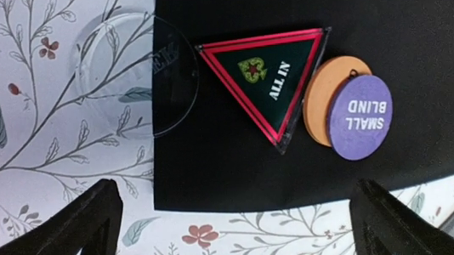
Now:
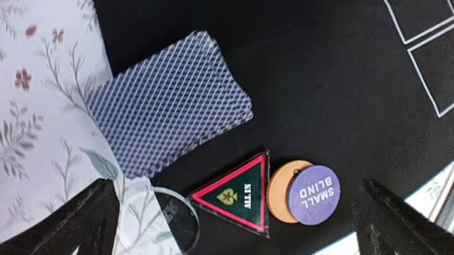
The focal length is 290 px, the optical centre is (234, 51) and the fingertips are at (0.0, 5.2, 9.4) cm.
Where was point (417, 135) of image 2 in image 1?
out of view
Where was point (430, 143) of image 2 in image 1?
out of view
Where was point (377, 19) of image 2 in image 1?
out of view
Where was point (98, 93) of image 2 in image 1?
out of view
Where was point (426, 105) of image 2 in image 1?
out of view
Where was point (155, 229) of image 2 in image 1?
[131, 79]
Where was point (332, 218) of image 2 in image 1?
[369, 159]
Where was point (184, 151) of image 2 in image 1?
out of view
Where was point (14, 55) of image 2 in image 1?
out of view
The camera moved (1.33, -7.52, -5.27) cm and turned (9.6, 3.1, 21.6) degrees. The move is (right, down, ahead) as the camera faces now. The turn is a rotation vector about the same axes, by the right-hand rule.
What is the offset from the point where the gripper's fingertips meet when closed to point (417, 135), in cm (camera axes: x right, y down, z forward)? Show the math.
Match in image 1: out of view, so can't triangulate
Estimated depth ≈ 21.7 cm
Right of the camera ≈ 16.4 cm
Down from the camera ≈ 7.5 cm
Offset = (right, down, depth) - fingertips = (16.4, 7.5, 21.7) - (0.0, 5.2, 9.4) = (16.4, 2.3, 12.3) cm
If I closed now, would that point be between the fingertips? no
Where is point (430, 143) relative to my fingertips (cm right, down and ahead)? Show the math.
Match in image 1: out of view, so can't triangulate
Estimated depth ≈ 21.5 cm
Right of the camera ≈ 17.9 cm
Down from the camera ≈ 8.4 cm
Offset = (right, down, depth) - fingertips = (17.9, 8.4, 21.5) - (0.0, 5.2, 9.4) = (17.9, 3.2, 12.1) cm
If I closed now, would that point be between the fingertips? no
